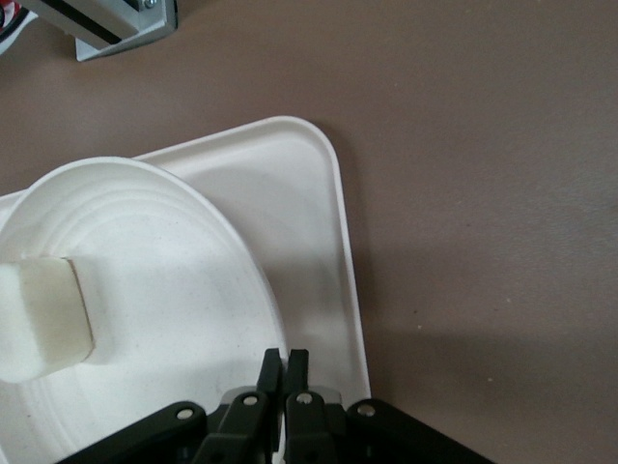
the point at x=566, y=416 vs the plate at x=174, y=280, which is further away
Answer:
plate at x=174, y=280
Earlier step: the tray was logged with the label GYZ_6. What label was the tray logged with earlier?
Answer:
The tray was logged with the label GYZ_6.
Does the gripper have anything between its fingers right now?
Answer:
No, the fingers are closed together with nothing visible between them.
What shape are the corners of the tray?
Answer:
The visible corner of the tray is rounded.
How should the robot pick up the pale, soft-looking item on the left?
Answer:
It should close its fingers gently around the sides so the item doesn't get squashed.
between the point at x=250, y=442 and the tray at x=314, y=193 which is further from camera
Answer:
tray at x=314, y=193
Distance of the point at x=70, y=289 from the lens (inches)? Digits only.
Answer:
8.2
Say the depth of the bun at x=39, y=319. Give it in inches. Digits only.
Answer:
7.5
